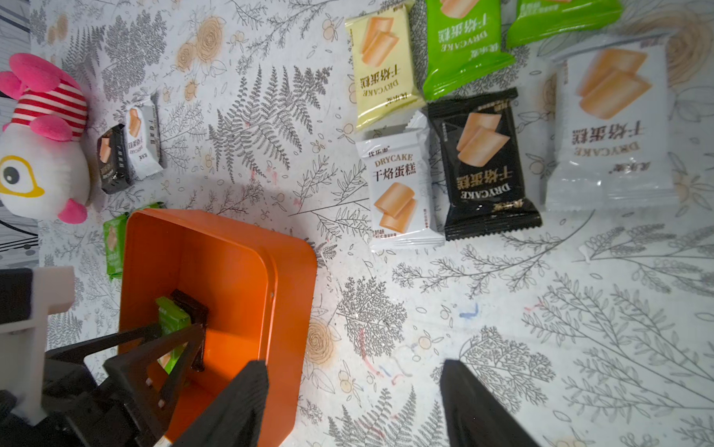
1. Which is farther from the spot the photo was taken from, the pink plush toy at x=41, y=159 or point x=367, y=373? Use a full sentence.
Given the pink plush toy at x=41, y=159 and point x=367, y=373, the farther one from the lens is the pink plush toy at x=41, y=159.
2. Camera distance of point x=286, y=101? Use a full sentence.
From the viewpoint of this photo, point x=286, y=101 is 0.245 m away.
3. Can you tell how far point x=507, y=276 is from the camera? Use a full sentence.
The z-distance from the camera to point x=507, y=276 is 0.176 m.
